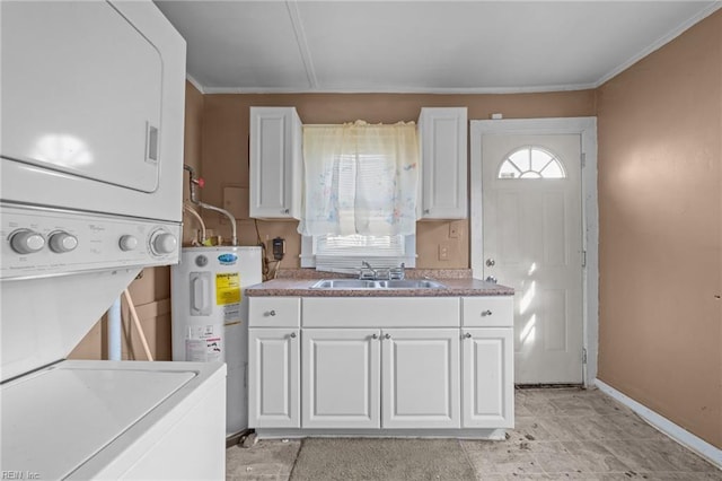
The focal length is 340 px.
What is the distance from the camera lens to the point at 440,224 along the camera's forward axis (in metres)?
2.67

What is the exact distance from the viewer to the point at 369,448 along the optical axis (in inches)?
74.5

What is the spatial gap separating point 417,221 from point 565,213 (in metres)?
1.16

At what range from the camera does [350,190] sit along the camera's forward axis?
8.32 ft

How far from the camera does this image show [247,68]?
2.36m

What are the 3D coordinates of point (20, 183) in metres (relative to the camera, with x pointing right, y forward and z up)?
(-0.54, 0.54, 0.09)

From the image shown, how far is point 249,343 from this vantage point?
1.95 metres

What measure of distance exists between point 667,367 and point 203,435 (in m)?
2.54

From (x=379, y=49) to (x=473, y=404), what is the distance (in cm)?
221

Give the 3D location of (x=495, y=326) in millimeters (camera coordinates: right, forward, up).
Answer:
(768, 1935, -492)

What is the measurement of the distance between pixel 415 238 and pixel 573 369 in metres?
1.59

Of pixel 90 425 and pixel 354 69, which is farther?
pixel 354 69

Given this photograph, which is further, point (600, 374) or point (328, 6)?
point (600, 374)

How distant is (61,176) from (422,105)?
8.17 feet

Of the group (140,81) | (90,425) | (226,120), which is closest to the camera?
(90,425)

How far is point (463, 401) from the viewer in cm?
193

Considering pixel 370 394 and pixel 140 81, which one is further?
pixel 370 394

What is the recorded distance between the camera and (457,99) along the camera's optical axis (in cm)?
269

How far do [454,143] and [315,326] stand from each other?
150cm

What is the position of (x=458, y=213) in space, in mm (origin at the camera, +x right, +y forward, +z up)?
(672, 2338, 183)

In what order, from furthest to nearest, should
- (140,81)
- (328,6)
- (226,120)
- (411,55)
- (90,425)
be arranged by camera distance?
1. (226,120)
2. (411,55)
3. (328,6)
4. (140,81)
5. (90,425)

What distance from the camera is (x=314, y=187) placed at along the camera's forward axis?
2.53m

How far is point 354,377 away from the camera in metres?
1.93
